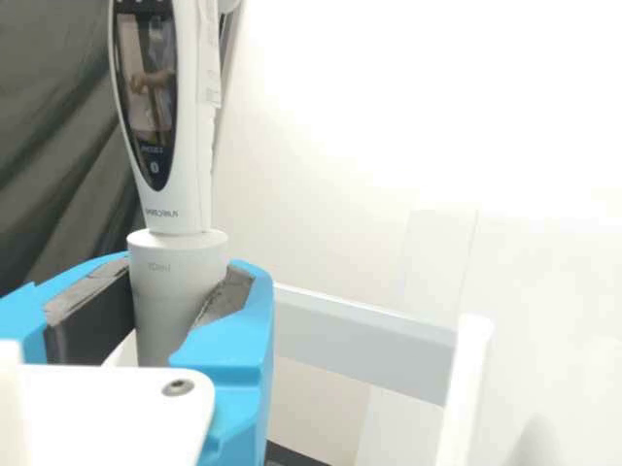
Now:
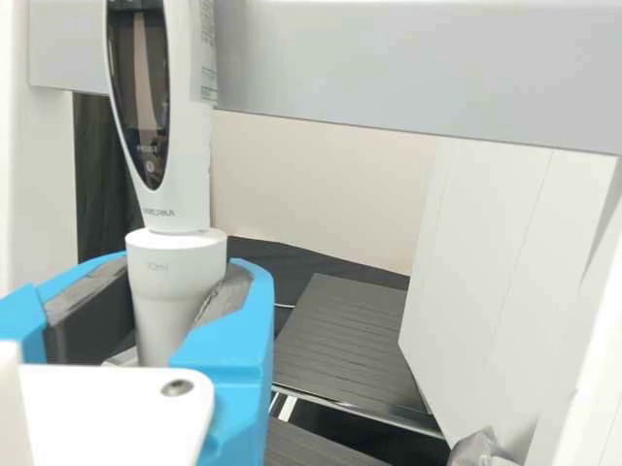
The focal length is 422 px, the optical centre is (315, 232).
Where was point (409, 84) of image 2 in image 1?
[352, 353]
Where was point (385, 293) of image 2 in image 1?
out of view
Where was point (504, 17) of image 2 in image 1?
[391, 335]
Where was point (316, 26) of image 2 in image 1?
[312, 319]
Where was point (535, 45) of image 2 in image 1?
[402, 348]
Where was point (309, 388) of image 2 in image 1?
out of view
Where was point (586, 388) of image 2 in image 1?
out of view
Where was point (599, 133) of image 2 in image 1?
[428, 390]
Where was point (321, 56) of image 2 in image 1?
[313, 332]
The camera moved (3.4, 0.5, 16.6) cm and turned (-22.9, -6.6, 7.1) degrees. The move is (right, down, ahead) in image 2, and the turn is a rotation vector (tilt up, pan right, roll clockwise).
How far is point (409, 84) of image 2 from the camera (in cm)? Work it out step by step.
Same point in image 1: (352, 353)
Lens distortion: small
Without the rotation = (352, 353) rotated by (22.9, 6.6, -7.1) degrees = (404, 173)
Shift in y = 173 - 84 = 89 px
Pixels from centre = 173 - 232 = -59 px
Depth = (focal length × move down - pixels from centre × move ahead) / shift = (422 × 0.5 - (-59) × 16.6) / 89 = (211 - (-979.4)) / 89 = 1190.4 / 89 = 13.4 cm
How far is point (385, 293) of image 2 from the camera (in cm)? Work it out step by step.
Same point in image 1: out of view, so can't triangulate
Depth ≈ 65.4 cm
